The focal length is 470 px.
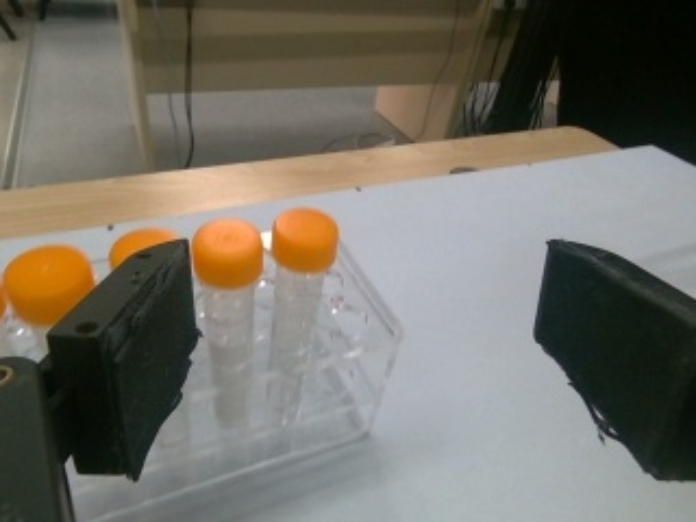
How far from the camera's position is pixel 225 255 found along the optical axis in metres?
0.135

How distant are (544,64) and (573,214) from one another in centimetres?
118.5

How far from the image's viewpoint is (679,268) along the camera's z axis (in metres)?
0.382

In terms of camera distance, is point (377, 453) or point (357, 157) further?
point (357, 157)

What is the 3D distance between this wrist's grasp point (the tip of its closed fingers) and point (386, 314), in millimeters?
79

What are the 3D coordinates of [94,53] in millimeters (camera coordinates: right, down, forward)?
(-1433, -1176, 2565)

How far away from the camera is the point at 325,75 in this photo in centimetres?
154.6

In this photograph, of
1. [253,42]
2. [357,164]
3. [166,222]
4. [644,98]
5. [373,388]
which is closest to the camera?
[373,388]

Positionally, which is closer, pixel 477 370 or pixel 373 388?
pixel 373 388

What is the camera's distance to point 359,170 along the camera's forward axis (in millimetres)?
477

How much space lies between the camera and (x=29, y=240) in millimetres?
300

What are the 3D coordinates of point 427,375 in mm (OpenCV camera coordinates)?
(43, 63, 264)

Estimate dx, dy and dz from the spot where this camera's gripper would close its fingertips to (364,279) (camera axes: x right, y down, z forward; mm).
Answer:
(5, 1, 92)

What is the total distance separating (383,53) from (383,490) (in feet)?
5.195

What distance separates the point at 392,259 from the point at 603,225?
20.5cm

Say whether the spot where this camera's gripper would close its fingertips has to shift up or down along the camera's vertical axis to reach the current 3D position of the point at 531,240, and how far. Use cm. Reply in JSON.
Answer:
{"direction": "up", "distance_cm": 2.4}

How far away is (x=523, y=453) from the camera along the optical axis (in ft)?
0.771

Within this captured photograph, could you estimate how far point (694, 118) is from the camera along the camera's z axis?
1.061 m

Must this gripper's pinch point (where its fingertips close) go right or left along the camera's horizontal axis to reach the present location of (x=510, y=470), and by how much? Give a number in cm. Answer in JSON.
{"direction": "right", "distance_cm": 7.4}

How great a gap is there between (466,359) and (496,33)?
171.7cm

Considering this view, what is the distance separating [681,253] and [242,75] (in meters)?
1.330

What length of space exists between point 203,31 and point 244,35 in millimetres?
121

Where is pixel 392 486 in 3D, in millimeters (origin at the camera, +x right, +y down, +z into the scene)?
(20, 100, 211)

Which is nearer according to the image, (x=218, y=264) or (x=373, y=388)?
(x=218, y=264)

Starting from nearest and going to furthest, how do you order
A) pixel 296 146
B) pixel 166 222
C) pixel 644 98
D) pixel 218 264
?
pixel 218 264
pixel 166 222
pixel 644 98
pixel 296 146

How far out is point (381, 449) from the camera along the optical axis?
0.225 metres

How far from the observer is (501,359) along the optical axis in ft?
0.921
